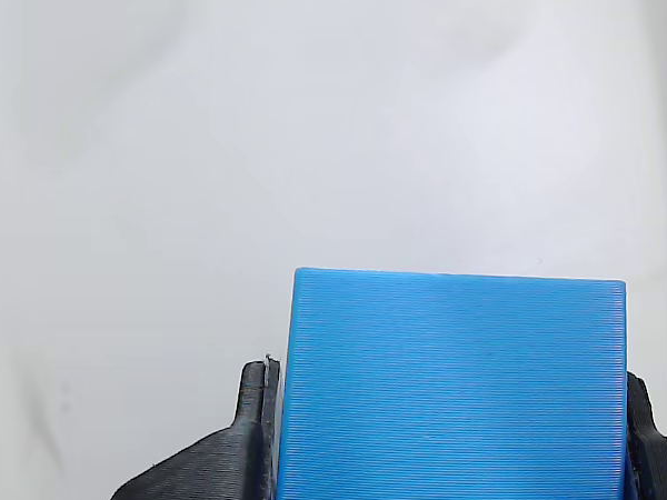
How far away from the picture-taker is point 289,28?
181mm

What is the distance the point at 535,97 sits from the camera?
0.564 feet

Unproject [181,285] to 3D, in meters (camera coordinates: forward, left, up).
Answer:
(0.165, 0.033, -0.008)

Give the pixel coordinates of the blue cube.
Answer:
(453, 396)

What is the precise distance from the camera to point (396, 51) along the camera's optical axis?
0.177 metres

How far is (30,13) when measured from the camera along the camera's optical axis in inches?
7.41

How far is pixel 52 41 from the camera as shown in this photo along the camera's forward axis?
0.185 metres

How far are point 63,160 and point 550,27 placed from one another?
124 millimetres

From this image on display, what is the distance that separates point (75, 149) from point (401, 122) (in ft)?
0.259

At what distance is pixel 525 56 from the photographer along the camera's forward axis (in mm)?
174

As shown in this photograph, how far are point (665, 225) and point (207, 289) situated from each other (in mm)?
105

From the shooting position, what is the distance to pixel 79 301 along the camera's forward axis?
16.5 cm

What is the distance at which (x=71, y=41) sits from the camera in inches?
7.25

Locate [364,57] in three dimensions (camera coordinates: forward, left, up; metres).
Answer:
(0.178, -0.007, 0.046)
